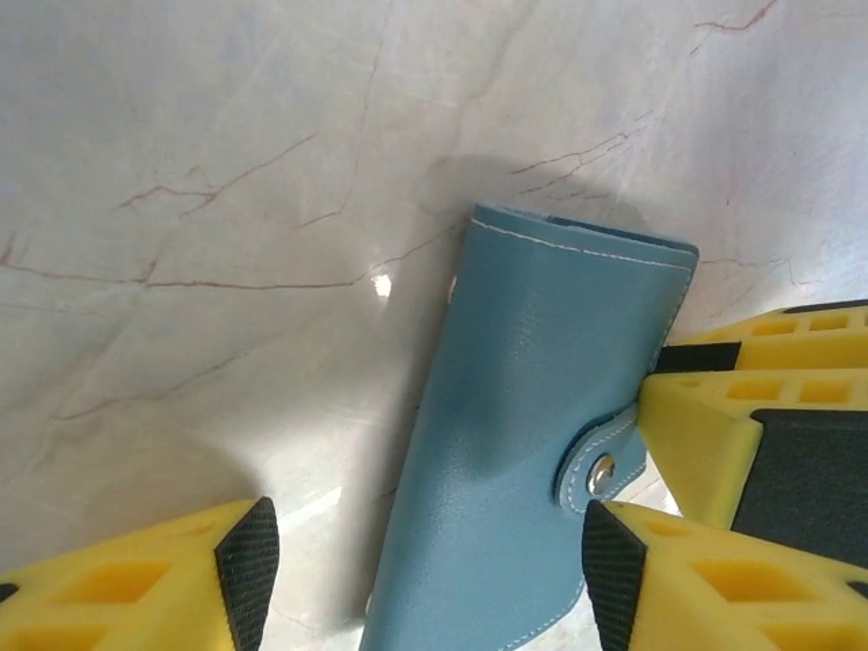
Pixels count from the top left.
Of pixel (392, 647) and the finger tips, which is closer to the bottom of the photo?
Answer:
Pixel (392, 647).
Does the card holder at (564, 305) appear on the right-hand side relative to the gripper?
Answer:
Yes.
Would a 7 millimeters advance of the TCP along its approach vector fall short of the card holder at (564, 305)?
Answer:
Yes.
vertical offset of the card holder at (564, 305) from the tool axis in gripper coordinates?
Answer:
Up: 35 millimeters.
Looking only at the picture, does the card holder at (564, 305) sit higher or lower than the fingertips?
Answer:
Higher.
